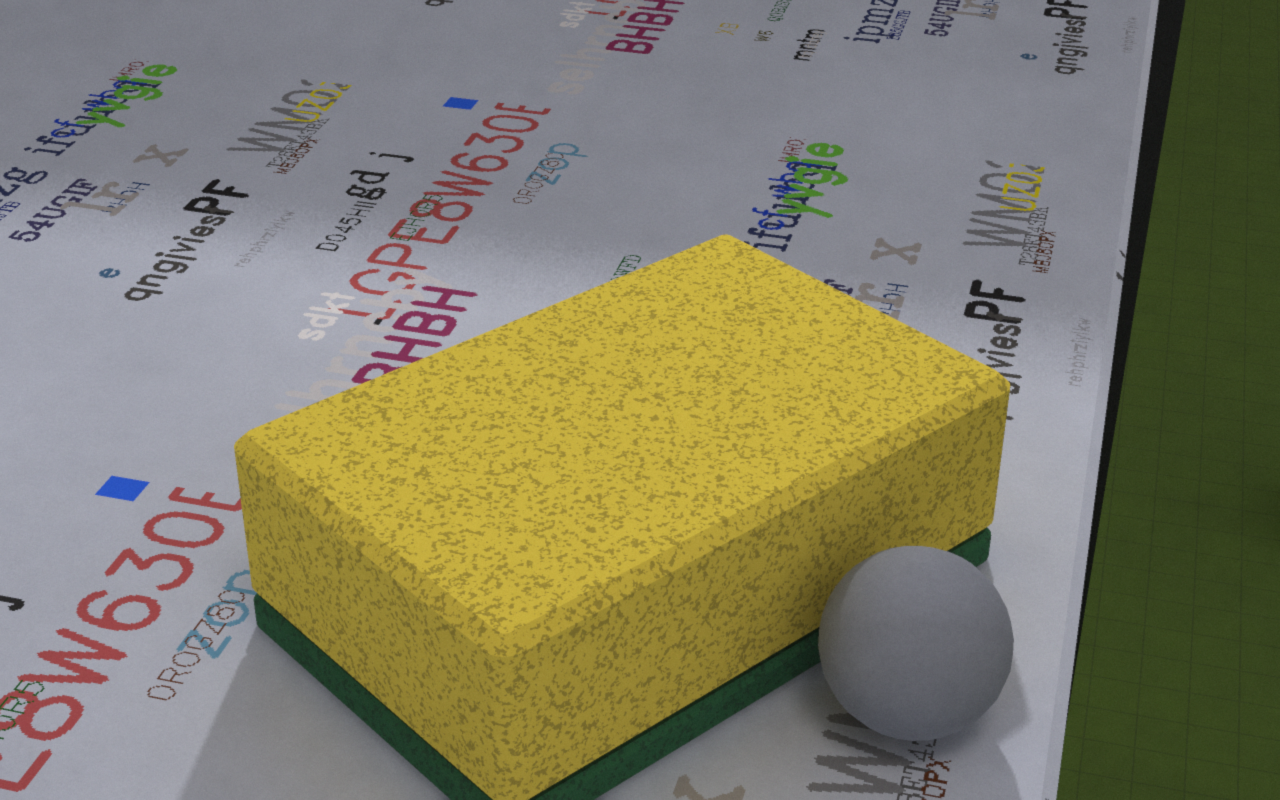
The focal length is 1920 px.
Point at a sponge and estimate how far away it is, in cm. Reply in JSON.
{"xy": [609, 515], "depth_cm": 25.4}
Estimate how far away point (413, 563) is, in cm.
24.4
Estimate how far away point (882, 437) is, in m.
0.27
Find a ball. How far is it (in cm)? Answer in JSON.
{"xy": [916, 643], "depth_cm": 25.2}
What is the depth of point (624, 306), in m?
0.30
